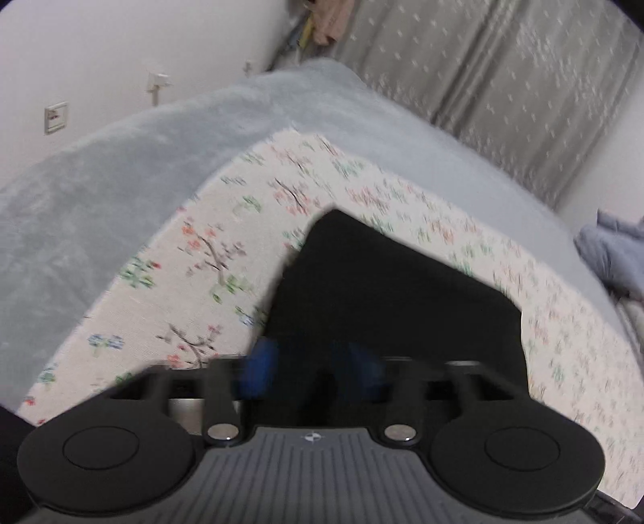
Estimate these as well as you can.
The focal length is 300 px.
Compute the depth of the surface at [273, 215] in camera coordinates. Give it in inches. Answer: 11.0
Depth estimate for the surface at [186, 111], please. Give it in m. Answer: 0.343
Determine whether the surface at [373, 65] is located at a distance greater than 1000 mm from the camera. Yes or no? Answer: yes
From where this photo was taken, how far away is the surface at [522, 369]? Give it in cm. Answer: 22.4
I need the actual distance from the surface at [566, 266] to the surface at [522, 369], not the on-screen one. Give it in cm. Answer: 61.3
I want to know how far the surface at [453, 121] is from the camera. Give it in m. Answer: 1.671
